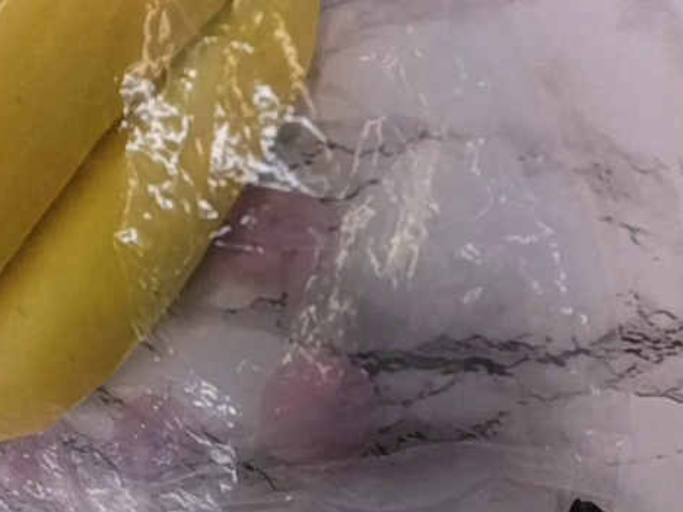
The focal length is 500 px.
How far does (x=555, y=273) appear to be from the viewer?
0.334ft

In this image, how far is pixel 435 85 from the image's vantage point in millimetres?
110

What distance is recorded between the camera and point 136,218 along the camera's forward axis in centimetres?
7.6

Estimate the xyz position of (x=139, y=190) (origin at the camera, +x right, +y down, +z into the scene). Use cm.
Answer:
(-3.2, -1.1, 7.6)

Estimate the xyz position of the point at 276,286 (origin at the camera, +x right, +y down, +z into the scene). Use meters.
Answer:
(-0.014, 0.007, 0.109)

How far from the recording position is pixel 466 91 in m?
0.11

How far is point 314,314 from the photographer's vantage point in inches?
4.23

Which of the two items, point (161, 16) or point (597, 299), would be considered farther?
point (597, 299)

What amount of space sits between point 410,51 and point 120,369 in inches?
4.04

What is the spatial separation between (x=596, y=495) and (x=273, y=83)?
0.11 metres

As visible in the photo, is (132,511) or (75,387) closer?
(75,387)

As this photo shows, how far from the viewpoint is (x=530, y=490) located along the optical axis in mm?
97

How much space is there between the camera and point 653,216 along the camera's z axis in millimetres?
100

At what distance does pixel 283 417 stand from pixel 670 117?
0.12 metres

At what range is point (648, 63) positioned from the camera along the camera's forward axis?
0.342 ft

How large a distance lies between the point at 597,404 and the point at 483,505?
0.03 metres

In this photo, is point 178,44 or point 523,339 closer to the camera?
point 178,44

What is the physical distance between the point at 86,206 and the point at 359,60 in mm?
71

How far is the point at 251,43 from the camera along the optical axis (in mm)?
83

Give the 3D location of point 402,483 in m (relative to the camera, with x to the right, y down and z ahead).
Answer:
(0.013, 0.049, 0.101)

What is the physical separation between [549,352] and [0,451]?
14.8 cm
